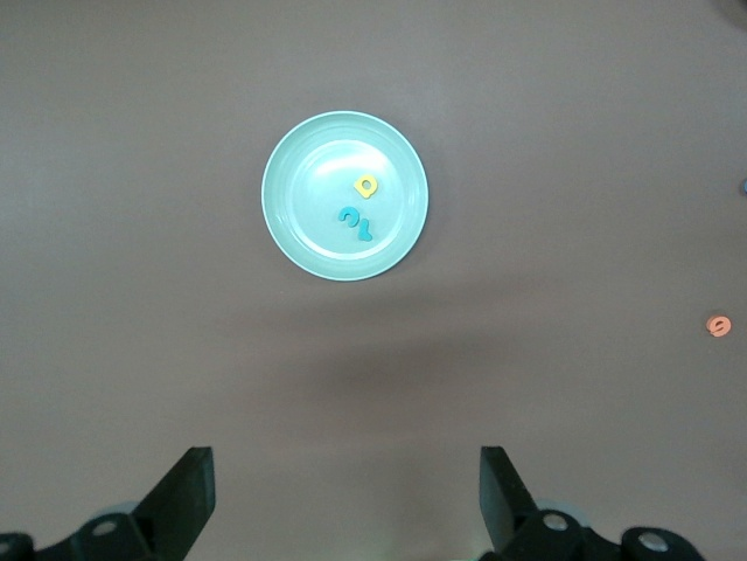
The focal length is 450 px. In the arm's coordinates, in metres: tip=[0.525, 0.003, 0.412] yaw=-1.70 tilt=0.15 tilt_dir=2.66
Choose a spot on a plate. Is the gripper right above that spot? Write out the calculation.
Plate: at (343, 181)
Where the gripper would land: (385, 262)
Gap right in the image ≈ -0.050 m
Gap up in the image ≈ 0.096 m
Image right, in the arm's axes = (cos(yaw), sin(yaw)) = (cos(-1.70), sin(-1.70)) = (-0.129, -0.992)
Image up, in the arm's axes = (-sin(yaw), cos(yaw)) = (0.992, -0.129)
Move = gap right * image right + gap up * image up = -0.050 * (-0.129, -0.992) + 0.096 * (0.992, -0.129) = (0.102, 0.037) m
New position = tip + move = (0.525, 0.003) + (0.102, 0.037) = (0.627, 0.040) m
Length of the move = sqrt(0.102^2 + 0.037^2) = 0.109 m
Lined up (within 0.02 m)? 0.109 >= 0.02, so no
